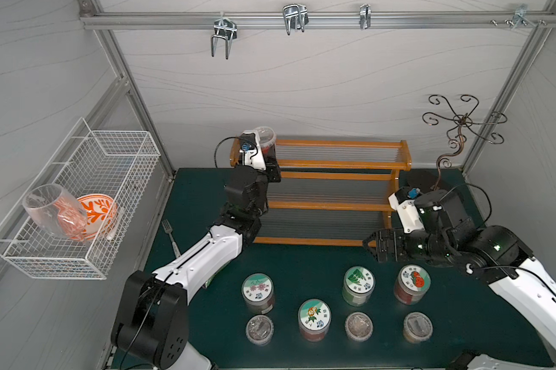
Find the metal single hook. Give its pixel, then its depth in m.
(365, 18), 0.808 m
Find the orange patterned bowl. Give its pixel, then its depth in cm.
(102, 210), 69.2 cm
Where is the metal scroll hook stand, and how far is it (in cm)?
(464, 123), 93.0 cm
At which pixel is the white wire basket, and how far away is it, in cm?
(68, 223), 56.7 cm
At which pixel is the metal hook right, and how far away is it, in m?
(521, 16), 0.789 m
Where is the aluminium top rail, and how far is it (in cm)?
(89, 19), 79.0 cm
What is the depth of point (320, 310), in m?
0.800
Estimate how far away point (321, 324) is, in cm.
77.4
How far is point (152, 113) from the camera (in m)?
1.088
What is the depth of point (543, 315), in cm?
42.5
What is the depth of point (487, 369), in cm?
61.1
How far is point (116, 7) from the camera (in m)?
0.820
